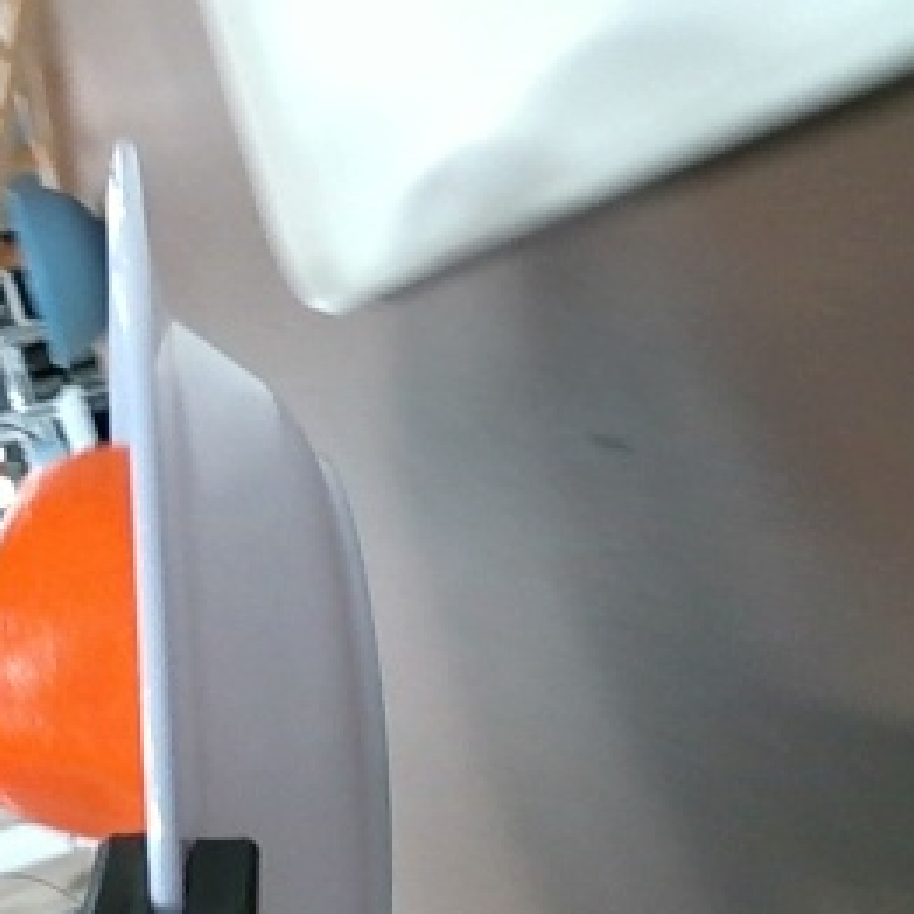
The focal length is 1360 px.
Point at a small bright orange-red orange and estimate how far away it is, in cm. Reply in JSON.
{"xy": [47, 653], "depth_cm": 20.4}
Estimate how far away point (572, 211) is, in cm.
24.8
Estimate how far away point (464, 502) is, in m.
0.356
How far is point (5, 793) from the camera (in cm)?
21.5
